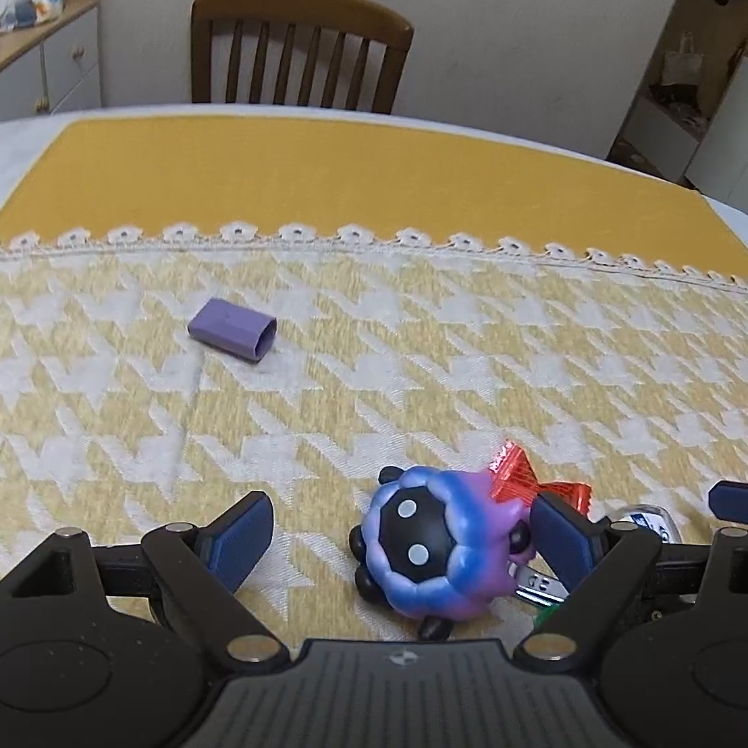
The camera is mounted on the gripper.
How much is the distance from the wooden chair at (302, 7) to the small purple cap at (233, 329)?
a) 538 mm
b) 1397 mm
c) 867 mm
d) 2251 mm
c)
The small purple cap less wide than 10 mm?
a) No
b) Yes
a)
